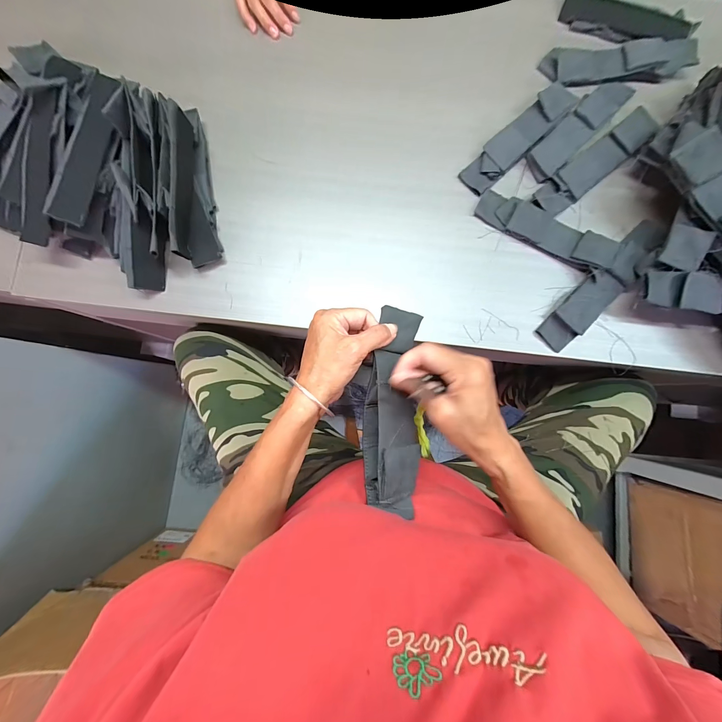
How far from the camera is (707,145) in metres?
0.370

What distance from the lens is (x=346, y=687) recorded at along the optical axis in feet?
0.511

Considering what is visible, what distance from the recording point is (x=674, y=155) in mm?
384

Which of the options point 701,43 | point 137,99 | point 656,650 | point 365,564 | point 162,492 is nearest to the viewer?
point 365,564

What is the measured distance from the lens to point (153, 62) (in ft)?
1.481

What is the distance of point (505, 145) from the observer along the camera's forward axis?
44.7 cm

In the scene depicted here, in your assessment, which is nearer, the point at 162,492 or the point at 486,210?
the point at 486,210

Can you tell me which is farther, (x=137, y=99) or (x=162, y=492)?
(x=162, y=492)

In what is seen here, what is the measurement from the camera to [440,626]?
7.29 inches

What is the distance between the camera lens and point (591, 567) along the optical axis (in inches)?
10.88

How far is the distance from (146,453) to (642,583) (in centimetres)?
158.5

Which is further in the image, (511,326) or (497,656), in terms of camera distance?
(511,326)

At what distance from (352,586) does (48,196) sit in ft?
1.767

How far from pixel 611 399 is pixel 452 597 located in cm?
42.2

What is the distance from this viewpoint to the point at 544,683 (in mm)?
162

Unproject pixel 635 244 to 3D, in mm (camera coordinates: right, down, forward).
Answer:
(371, -158, 424)

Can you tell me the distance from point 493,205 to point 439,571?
0.456 meters

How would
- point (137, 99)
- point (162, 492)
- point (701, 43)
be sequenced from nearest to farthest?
point (137, 99) → point (701, 43) → point (162, 492)

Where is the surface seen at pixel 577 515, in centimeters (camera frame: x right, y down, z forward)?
(29.9, 21.4, 43.5)

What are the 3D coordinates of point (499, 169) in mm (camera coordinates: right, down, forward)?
(197, -273, 446)

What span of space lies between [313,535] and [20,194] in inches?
21.66

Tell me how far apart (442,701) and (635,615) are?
23.6cm

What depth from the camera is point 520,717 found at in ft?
0.480
